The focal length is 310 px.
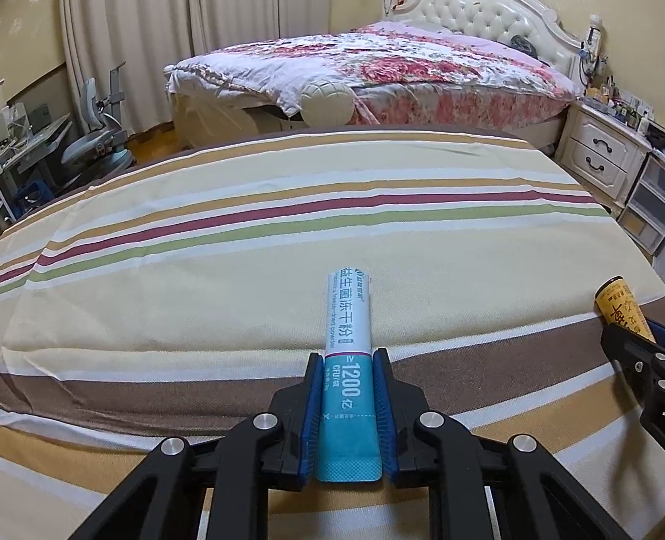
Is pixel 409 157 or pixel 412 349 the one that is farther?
pixel 409 157

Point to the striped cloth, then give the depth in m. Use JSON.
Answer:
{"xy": [193, 271], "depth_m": 0.170}

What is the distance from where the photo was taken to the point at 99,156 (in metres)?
1.645

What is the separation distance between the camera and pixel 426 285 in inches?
6.11

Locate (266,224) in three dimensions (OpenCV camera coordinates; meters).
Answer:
(-0.043, -0.030, 0.196)

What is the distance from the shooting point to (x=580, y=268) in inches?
6.19

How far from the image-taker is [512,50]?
1.228m

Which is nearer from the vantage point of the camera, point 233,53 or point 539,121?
point 233,53

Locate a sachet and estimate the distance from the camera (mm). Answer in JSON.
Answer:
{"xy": [347, 351], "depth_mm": 117}

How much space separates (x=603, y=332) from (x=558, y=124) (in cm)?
178.4

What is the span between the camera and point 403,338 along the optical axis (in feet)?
0.440

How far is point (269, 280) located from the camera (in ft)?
0.532

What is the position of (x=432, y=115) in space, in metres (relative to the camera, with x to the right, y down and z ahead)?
(0.242, -0.388, 0.666)

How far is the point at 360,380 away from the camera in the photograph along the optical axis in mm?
108

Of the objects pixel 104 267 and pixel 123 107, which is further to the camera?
pixel 123 107

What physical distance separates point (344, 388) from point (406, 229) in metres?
0.113

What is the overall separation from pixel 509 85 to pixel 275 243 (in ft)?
3.558

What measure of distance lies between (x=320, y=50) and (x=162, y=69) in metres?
1.993

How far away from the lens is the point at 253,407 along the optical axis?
115 millimetres
